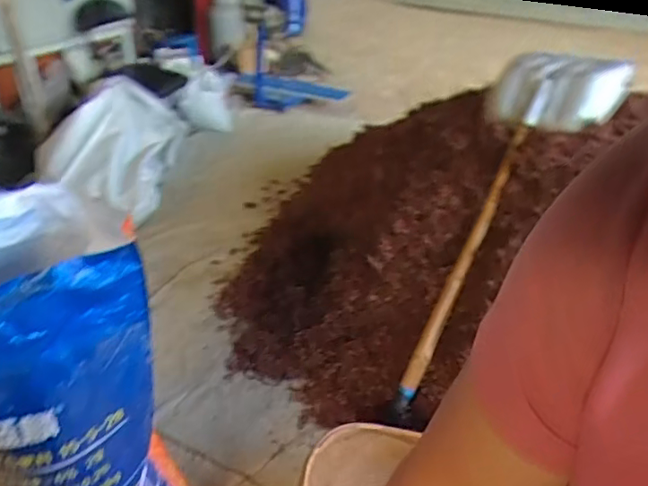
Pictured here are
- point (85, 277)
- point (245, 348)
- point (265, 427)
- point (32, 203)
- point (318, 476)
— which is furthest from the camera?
point (245, 348)

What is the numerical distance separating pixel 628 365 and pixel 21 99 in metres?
2.605

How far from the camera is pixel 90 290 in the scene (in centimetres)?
79.2

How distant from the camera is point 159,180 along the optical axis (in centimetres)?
234.8

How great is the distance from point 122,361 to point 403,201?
104.2 centimetres

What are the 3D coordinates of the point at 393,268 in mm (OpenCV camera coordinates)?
(195, 73, 1619)

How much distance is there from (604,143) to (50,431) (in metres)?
1.441

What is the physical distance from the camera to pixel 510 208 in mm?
1496

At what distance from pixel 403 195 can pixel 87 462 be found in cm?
115.3

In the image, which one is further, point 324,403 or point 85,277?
point 324,403

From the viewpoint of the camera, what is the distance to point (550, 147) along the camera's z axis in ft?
4.959

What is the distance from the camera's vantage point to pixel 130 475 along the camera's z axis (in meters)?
0.969

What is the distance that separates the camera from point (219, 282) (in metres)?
2.049

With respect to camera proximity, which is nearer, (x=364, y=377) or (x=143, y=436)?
(x=143, y=436)

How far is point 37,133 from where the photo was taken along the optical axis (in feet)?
8.126

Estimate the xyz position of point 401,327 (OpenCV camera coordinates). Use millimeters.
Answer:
(221, 242, 1630)

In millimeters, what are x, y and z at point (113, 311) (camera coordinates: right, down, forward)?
(-320, 104, 837)

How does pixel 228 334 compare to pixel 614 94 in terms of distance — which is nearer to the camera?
pixel 614 94

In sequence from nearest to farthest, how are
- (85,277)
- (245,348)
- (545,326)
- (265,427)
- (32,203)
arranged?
(545,326), (85,277), (32,203), (265,427), (245,348)

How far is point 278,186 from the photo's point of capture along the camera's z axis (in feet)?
8.450

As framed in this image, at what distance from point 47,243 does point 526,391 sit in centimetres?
92.9

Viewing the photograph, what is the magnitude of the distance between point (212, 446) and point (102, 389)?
25.91 inches

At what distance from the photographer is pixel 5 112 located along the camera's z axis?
2348 mm
